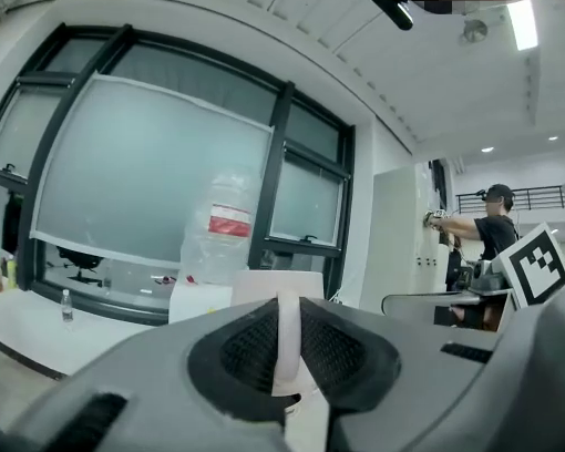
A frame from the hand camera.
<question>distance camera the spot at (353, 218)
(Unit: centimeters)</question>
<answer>158.6 cm</answer>
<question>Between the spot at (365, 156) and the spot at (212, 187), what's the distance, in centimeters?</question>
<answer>163.5 cm</answer>
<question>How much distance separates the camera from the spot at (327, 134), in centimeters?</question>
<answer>173.8 cm</answer>
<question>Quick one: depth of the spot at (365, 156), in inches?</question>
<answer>62.2 in</answer>
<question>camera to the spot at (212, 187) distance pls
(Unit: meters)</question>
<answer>0.552 m</answer>
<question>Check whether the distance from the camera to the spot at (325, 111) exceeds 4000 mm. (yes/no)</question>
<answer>no</answer>
